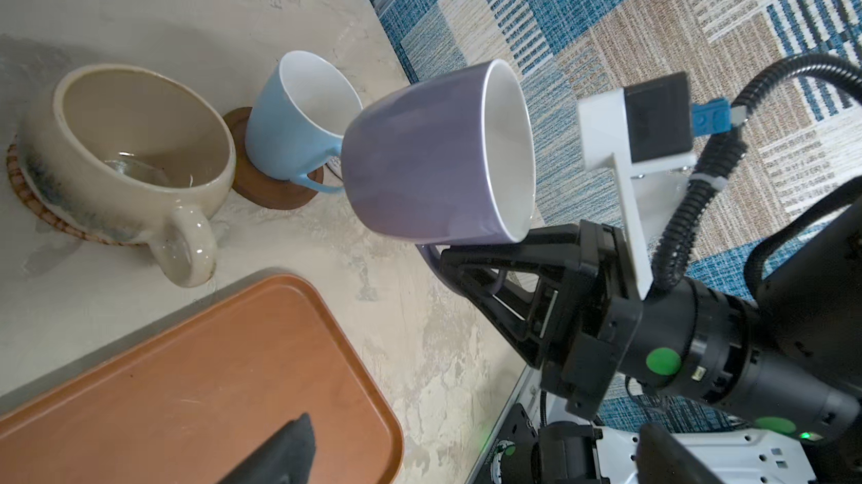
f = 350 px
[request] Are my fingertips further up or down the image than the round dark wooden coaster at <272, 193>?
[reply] The fingertips are further down in the image.
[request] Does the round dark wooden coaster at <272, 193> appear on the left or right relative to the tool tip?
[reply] Compared with the jaws, the round dark wooden coaster at <272, 193> is off to the left.
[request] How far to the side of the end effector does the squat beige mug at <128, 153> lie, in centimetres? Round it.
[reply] The off-center distance of the squat beige mug at <128, 153> from the gripper centerline is 27cm left.
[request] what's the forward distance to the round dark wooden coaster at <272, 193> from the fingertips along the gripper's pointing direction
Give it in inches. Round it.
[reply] Depth-wise, along the approach, the round dark wooden coaster at <272, 193> lies in front of the fingers by 11in.
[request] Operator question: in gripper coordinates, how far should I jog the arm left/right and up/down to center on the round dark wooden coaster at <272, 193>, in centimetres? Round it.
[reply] The alignment correction needed for the round dark wooden coaster at <272, 193> in gripper coordinates is 20cm left and 3cm down.
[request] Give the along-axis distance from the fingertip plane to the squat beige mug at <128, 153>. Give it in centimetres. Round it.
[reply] Along where the gripper points, the separation between its tips and the squat beige mug at <128, 153> is 21cm.
